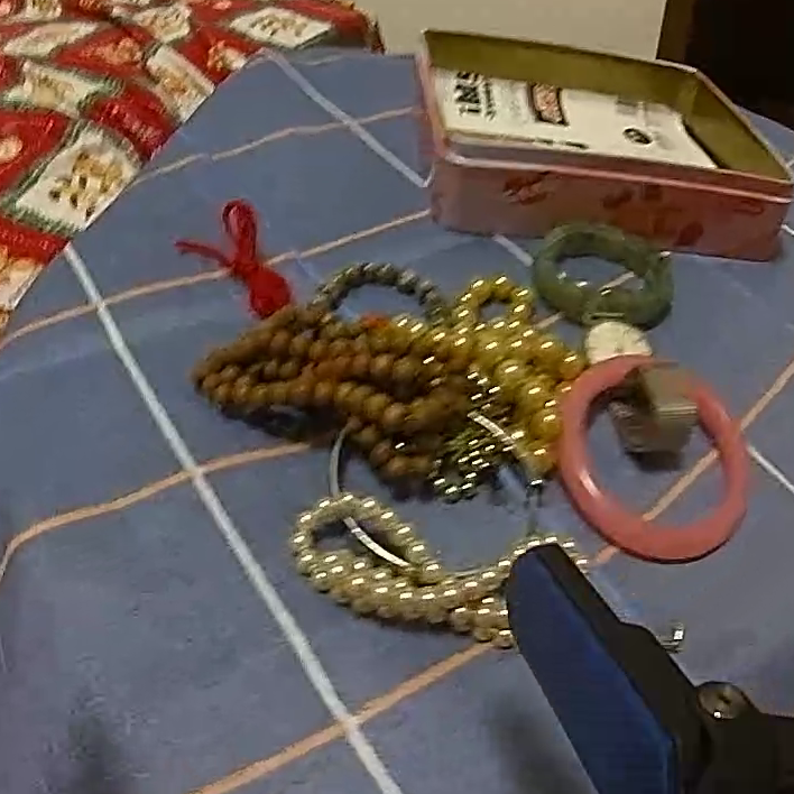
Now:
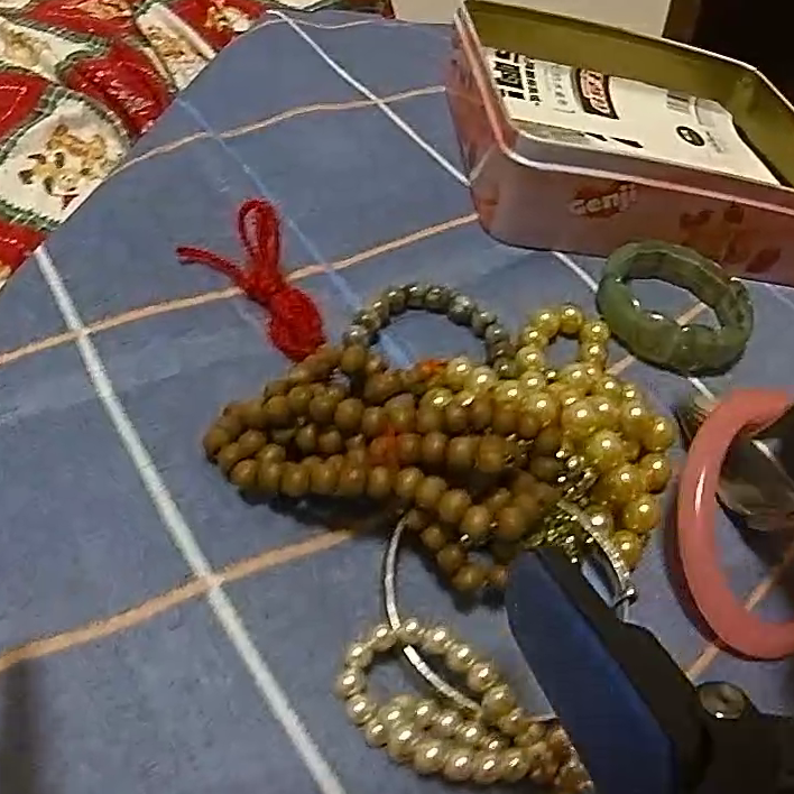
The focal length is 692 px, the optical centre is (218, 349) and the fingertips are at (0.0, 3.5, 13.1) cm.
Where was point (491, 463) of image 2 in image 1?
[407, 374]
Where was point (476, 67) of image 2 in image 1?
[427, 88]
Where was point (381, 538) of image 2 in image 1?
[330, 445]
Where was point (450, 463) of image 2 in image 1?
[374, 374]
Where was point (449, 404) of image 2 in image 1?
[378, 337]
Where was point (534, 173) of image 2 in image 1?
[467, 169]
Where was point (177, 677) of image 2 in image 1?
[167, 538]
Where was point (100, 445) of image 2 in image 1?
[113, 381]
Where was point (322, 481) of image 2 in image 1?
[279, 395]
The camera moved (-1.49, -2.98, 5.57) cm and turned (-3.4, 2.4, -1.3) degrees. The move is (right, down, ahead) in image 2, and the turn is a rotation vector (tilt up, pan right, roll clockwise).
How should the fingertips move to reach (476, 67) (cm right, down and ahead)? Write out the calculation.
Same point in image 1: (427, 88)
Lens distortion: too large to triangulate
Depth ≈ 26.9 cm
Right of the camera ≈ 11.2 cm
Down from the camera ≈ -12.3 cm
From the fingertips = (right, down, depth) - fingertips = (11.2, -12.3, 26.9) - (0.0, 3.5, 13.1) = (11.2, -15.8, 13.8) cm
Would closing now pinch that exact spot? no
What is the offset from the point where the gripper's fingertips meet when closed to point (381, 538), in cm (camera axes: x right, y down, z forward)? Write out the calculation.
Same point in image 1: (330, 445)
Lens distortion: small
Without the rotation = (330, 445) rotated by (3.4, -2.4, 1.3) degrees = (298, 405)
Shift in y = 405 - 538 = -133 px
Pixels from centre = 405 - 349 = 56 px
Depth = (focal length * move down - pixels from centre * move ahead) / shift = (692 * (-2.98) - 56 * 5.57) / (-133) = (-2062.16 - 311.92) / (-133) = -2374.08 / (-133) = 17.9 cm
Right of the camera ≈ 4.4 cm
Down from the camera ≈ 5.1 cm
From the fingertips = (right, down, depth) - fingertips = (4.4, 5.1, 17.9) - (0.0, 3.5, 13.1) = (4.4, 1.6, 4.8) cm
Would closing now pinch that exact spot? no
